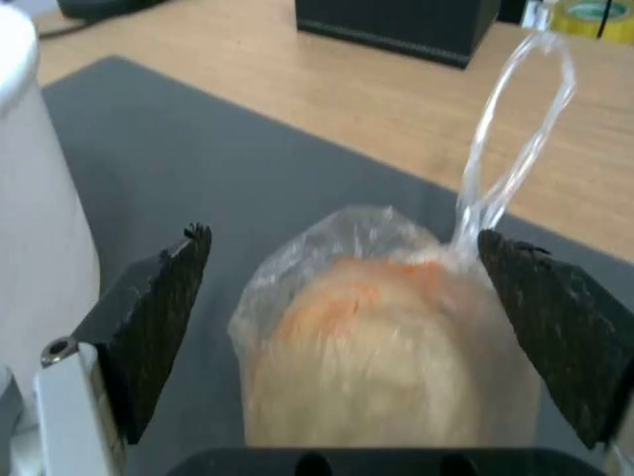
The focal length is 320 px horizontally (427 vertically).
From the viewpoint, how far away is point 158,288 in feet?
0.285

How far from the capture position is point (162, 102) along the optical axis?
0.281m

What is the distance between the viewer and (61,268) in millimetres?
131

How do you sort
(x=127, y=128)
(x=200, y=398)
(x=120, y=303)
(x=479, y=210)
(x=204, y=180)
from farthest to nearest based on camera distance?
(x=127, y=128) → (x=204, y=180) → (x=479, y=210) → (x=200, y=398) → (x=120, y=303)

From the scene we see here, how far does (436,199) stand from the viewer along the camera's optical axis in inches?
7.34

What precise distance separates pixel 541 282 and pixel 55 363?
12.1 cm

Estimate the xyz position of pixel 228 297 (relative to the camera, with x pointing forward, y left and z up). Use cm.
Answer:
(15.9, 4.5, -2.2)

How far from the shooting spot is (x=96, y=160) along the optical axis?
0.238 metres

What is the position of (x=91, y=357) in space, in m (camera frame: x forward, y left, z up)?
(0.066, 0.048, -0.019)

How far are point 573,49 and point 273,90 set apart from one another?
10.85 inches

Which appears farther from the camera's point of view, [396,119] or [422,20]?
[422,20]

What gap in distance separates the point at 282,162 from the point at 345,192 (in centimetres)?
5.0

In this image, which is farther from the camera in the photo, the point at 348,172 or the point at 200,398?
the point at 348,172

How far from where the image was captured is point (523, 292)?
0.321 ft

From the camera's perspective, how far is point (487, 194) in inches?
7.32

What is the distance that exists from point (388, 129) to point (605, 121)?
0.493 ft

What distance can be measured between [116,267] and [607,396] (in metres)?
0.206

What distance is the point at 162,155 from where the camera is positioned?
234mm

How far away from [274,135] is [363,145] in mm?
67

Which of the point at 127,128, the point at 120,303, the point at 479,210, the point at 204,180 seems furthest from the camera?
the point at 127,128

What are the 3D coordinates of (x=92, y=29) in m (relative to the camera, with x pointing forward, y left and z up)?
(0.423, 0.306, 0.211)

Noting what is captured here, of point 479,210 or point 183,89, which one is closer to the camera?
point 479,210

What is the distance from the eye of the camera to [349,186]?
199mm
